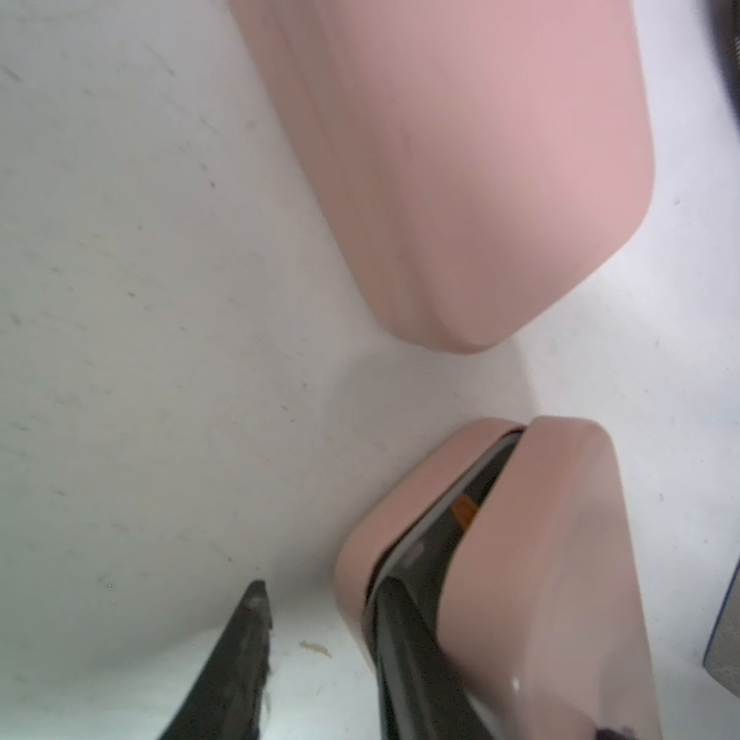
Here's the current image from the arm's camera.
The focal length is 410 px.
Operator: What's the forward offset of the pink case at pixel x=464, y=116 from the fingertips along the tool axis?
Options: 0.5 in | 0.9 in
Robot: 0.9 in
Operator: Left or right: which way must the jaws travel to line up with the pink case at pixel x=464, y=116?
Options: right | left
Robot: right
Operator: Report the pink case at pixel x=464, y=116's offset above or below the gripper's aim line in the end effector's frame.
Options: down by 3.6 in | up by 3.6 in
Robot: up by 3.6 in
